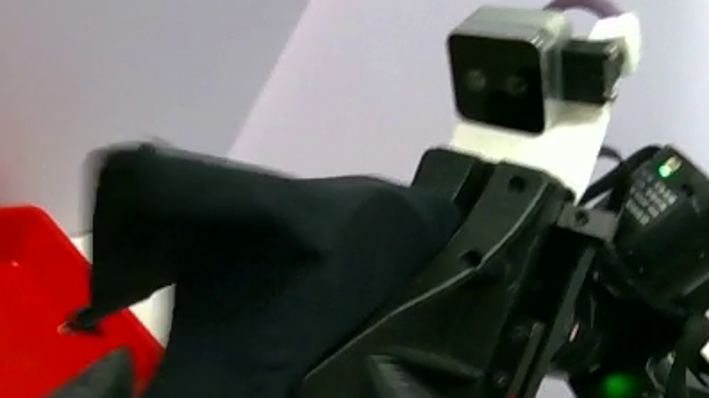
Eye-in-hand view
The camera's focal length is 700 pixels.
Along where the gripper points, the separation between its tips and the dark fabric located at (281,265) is 6 cm.
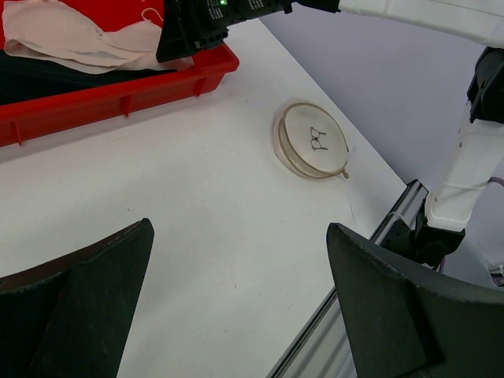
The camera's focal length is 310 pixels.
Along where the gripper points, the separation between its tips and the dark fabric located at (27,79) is 27 cm.
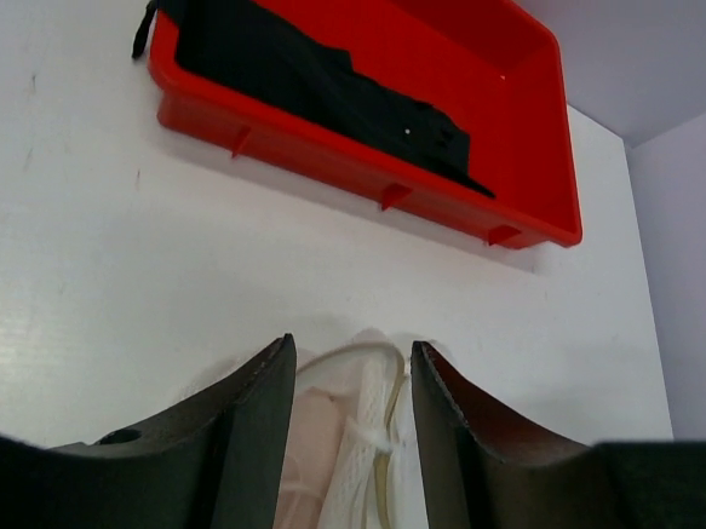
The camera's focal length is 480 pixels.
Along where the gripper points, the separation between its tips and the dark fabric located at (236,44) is 31 cm.
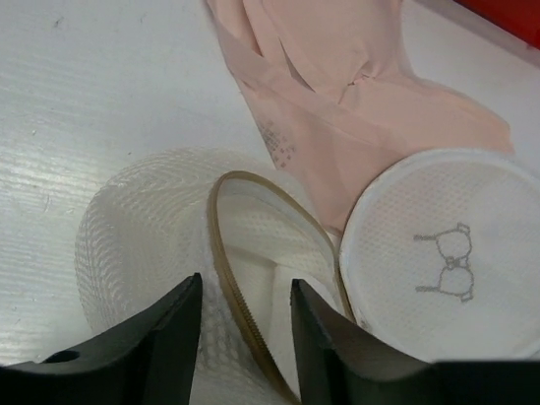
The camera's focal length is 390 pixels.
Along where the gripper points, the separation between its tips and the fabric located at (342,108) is 20 cm.
